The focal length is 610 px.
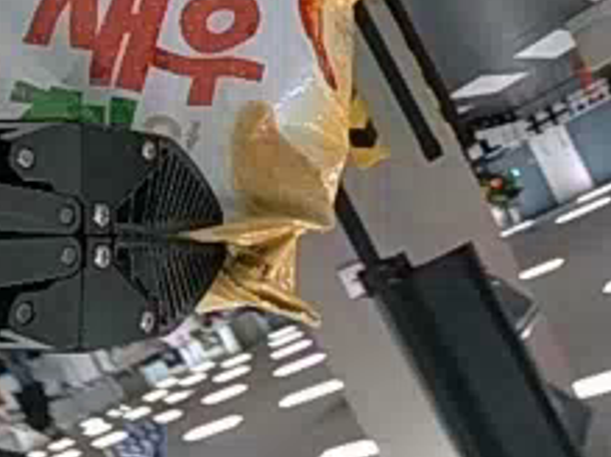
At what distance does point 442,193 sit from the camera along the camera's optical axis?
257.2 centimetres

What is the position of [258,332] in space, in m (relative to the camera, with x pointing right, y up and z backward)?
(-0.977, -2.303, -13.703)

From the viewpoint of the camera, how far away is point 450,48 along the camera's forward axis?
4.566 m

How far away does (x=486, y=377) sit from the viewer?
1479 millimetres

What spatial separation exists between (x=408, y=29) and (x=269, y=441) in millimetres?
5640

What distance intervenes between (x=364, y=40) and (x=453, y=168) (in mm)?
823

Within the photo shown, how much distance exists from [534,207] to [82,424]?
378.41 inches

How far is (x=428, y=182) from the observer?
98.76 inches

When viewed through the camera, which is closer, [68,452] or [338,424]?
[338,424]

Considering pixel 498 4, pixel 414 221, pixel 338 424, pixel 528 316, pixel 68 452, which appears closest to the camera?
pixel 528 316

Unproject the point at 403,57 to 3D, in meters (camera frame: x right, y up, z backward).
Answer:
(0.475, 0.828, -2.887)

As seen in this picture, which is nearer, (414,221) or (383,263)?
(383,263)

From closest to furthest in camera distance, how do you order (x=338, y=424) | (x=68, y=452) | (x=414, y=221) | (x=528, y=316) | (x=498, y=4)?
(x=528, y=316) → (x=414, y=221) → (x=498, y=4) → (x=338, y=424) → (x=68, y=452)

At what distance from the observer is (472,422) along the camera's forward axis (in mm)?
1499

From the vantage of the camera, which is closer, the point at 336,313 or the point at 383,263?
the point at 383,263

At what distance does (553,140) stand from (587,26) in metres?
6.982

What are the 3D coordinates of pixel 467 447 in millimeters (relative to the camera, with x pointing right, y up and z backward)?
(403, -548, -1462)

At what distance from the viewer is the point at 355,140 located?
2304 mm

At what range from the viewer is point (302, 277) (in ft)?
8.464

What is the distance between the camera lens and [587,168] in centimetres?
1191.4

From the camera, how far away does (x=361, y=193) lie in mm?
2375

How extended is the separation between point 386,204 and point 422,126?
342 mm

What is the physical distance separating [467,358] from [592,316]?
442.5 cm
